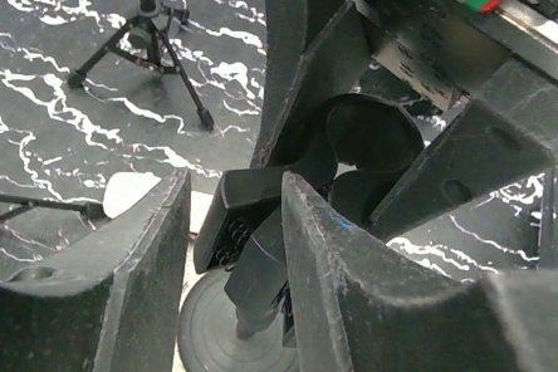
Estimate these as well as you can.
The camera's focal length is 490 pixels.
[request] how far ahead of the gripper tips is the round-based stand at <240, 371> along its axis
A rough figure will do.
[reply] 2 centimetres
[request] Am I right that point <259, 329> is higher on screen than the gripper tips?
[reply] no
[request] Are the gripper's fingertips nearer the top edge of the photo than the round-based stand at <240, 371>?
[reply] yes
